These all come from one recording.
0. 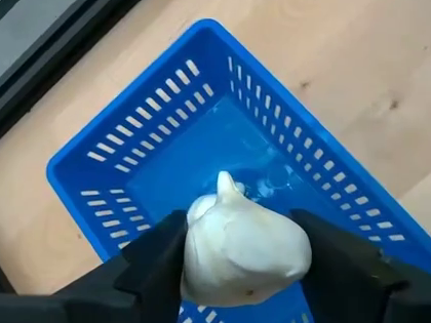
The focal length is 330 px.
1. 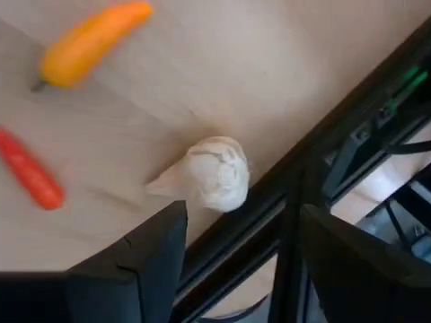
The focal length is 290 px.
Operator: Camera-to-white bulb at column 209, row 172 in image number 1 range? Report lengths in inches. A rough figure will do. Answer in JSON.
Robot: {"estimate_in": 6}
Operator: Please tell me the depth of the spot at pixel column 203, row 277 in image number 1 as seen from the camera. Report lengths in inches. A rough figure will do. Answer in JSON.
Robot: {"estimate_in": 10}
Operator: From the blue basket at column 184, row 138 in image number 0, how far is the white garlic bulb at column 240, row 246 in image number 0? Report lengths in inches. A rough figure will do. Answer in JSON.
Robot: {"estimate_in": 5}
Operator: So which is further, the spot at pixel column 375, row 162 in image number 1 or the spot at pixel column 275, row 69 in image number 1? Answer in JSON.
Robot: {"estimate": "spot at pixel column 375, row 162 in image number 1"}
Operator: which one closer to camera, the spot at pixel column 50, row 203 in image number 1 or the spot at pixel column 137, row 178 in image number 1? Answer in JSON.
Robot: {"estimate": "spot at pixel column 50, row 203 in image number 1"}
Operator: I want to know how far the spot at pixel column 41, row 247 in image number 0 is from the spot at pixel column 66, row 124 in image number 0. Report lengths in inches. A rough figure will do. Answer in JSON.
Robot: {"estimate_in": 3}
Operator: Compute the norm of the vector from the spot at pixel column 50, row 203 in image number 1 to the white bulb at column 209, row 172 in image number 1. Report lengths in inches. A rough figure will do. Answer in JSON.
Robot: {"estimate_in": 4}
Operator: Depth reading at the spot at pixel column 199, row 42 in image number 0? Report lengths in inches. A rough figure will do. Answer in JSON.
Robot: {"estimate_in": 6}
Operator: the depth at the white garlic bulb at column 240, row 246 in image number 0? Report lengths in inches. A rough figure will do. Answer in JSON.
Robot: {"estimate_in": 3}
